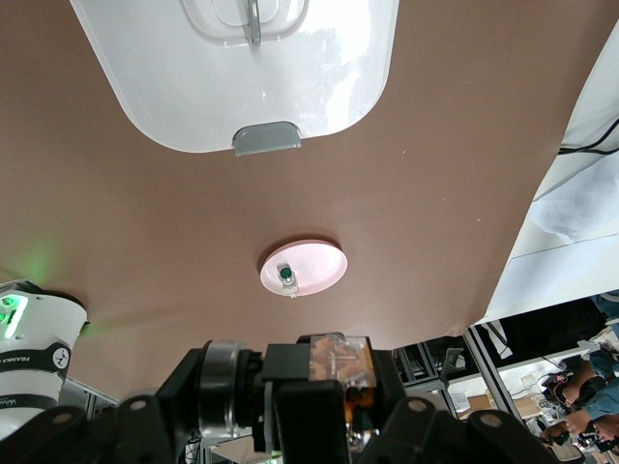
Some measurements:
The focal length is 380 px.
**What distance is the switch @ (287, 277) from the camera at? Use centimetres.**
78.4 cm

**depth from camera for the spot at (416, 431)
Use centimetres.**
9.8 cm

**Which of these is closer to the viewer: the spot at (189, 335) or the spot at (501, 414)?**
the spot at (501, 414)

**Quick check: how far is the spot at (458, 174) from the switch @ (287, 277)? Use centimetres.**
38.9 cm

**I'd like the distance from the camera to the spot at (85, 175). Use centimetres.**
53.3 cm

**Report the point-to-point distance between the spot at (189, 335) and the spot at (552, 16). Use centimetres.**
94.3 cm

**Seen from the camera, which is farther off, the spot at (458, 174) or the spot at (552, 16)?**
the spot at (458, 174)

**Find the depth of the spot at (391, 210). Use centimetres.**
71.9 cm

